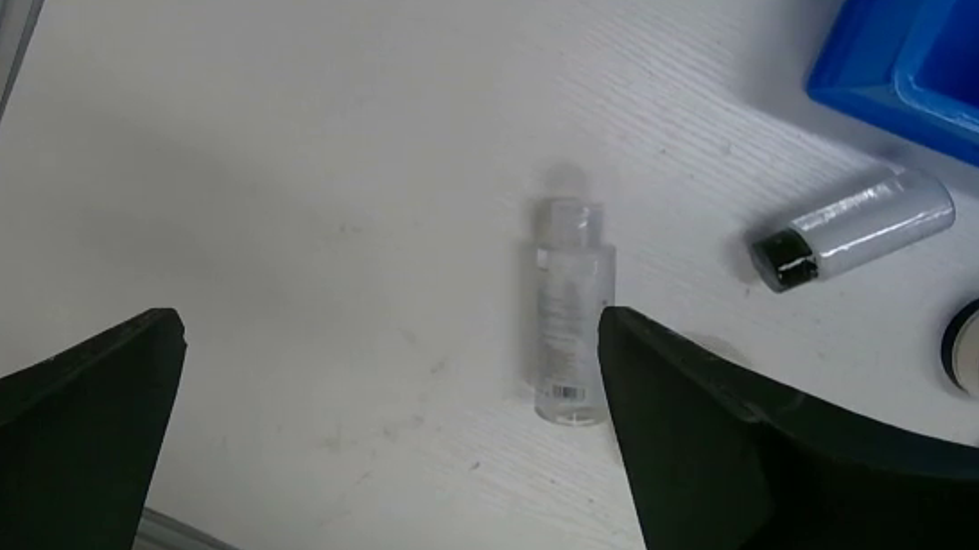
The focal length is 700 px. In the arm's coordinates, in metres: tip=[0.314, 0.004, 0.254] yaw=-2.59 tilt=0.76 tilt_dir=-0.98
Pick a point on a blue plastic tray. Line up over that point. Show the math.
Blue plastic tray: pixel (899, 65)
Spot straight below the gripper: (416, 216)
Offset right in the picture ≈ 0.203 m
Offset up in the picture ≈ 0.071 m
Picture right, in the arm's axes = (cos(yaw), sin(yaw)) = (cos(-2.59), sin(-2.59)) = (-0.852, -0.524)
Picture up, in the arm's axes = (-sin(yaw), cos(yaw)) = (0.524, -0.852)
Move = offset right × picture right + offset up × picture up = 0.203 × (-0.852, -0.524) + 0.071 × (0.524, -0.852) = (-0.136, -0.167) m
Target = tip + move = (0.314, 0.004) + (-0.136, -0.167) = (0.178, -0.163) m
Distance to move = √((-0.136)² + (-0.167)²) = 0.215 m
Already lined up (within 0.02 m)? 0.215 ≥ 0.02, so no
